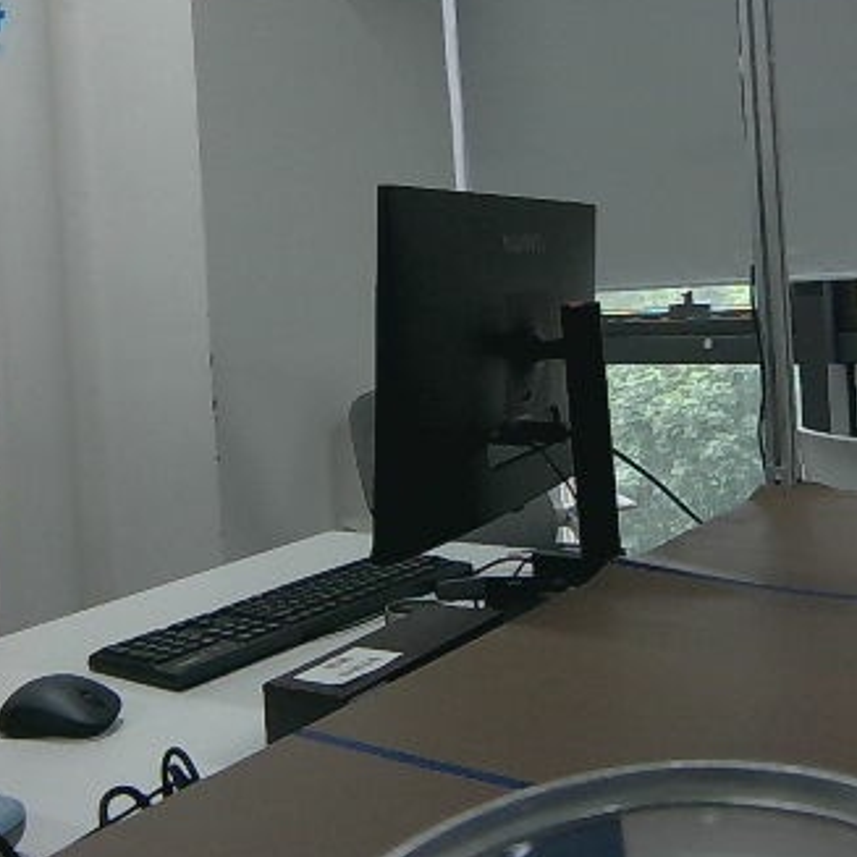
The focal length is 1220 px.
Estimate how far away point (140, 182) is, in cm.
236.9
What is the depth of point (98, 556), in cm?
247.1
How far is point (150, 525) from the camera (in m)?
2.401
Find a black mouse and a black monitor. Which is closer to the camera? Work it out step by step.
Black mouse: at (61, 706), depth ≈ 103.2 cm
Black monitor: at (491, 412), depth ≈ 116.9 cm
Compare the depths: 103.2 < 116.9
Closer to the camera: black mouse
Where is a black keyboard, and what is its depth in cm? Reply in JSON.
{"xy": [190, 653], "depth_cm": 117.6}
